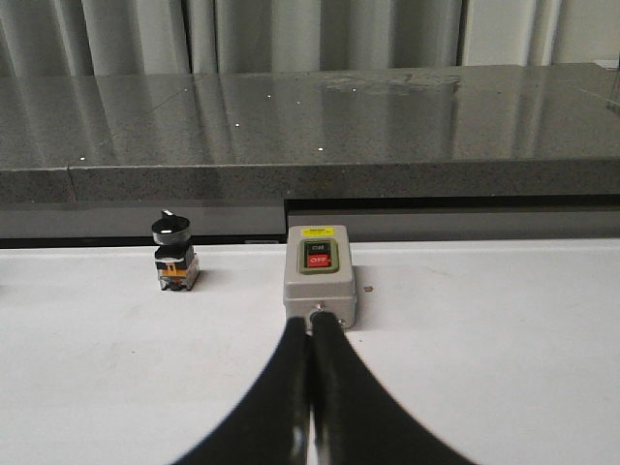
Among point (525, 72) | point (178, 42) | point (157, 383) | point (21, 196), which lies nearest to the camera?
point (157, 383)

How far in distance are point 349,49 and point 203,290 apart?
0.805 metres

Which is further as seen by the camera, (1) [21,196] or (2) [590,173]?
(1) [21,196]

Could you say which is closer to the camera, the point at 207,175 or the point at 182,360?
the point at 182,360

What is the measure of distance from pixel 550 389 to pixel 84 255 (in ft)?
1.509

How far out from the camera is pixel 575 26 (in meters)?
1.004

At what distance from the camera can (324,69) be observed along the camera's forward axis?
107.0 cm

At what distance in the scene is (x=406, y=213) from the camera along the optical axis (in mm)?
523

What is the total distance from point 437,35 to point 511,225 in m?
0.667

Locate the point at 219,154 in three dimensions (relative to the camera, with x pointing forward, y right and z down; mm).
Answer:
(525, -96, -73)

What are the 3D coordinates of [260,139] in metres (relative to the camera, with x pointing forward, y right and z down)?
(0.572, -0.056, -0.098)

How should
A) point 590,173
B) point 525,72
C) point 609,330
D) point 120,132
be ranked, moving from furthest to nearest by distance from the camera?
1. point 525,72
2. point 120,132
3. point 590,173
4. point 609,330

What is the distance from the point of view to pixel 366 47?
107.4 centimetres

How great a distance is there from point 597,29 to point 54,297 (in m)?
1.115

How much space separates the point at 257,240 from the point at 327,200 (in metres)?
0.094

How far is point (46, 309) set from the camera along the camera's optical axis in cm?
43.4

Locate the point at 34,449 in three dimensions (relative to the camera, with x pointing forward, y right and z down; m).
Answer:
(0.303, -0.172, 0.144)

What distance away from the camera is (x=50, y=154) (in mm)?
536

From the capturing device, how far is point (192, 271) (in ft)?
1.501

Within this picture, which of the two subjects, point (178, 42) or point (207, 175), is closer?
point (207, 175)

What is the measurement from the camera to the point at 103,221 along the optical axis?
0.539 m

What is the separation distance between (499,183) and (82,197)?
1.421 ft

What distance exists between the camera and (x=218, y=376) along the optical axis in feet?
1.166
